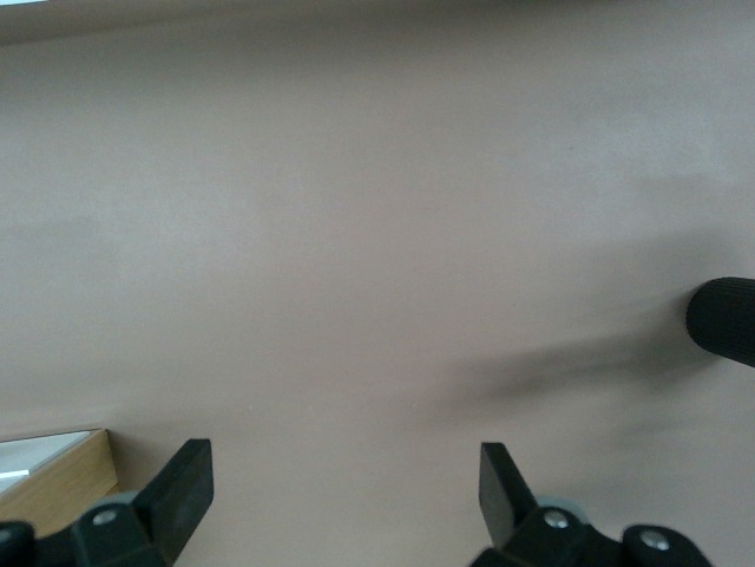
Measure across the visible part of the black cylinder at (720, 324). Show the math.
Real span ≈ 9.3 cm
Opposite edges: (720, 278), (720, 356)
Span in the image = 356 - 278 = 78 px
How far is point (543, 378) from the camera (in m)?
0.568
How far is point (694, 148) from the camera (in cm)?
53.5
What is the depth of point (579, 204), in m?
0.545
